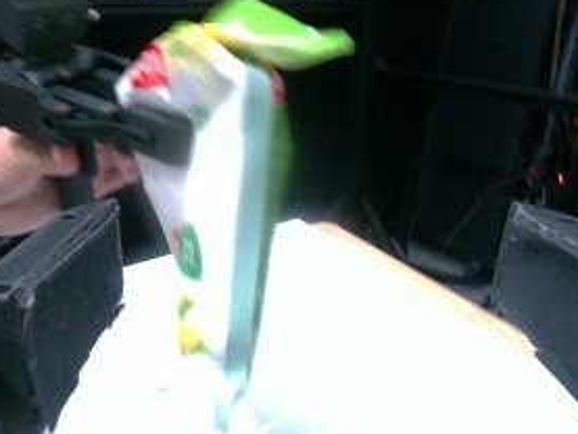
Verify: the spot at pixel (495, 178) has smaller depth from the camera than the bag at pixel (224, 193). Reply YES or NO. NO
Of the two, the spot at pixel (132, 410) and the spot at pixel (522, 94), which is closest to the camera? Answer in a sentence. The spot at pixel (132, 410) sits closer.
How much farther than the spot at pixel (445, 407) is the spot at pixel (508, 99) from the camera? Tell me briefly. Close to 749 mm.
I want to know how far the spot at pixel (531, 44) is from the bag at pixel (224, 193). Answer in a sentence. They're about 1551 mm apart.
